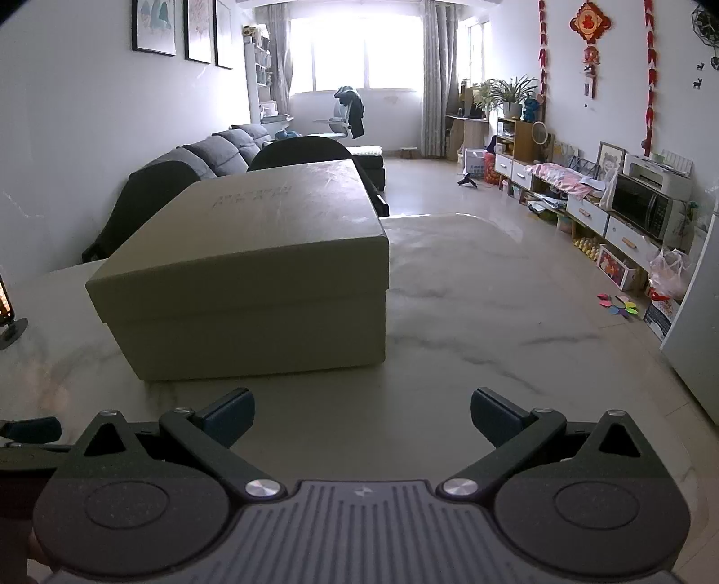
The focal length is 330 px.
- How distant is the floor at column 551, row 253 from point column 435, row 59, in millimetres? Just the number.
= 3335
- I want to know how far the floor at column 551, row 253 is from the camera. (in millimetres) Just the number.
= 1998
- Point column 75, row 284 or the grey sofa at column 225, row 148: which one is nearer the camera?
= point column 75, row 284
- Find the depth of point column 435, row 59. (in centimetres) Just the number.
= 349.9
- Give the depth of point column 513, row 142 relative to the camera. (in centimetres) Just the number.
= 259.2
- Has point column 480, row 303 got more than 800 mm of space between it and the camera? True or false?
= false
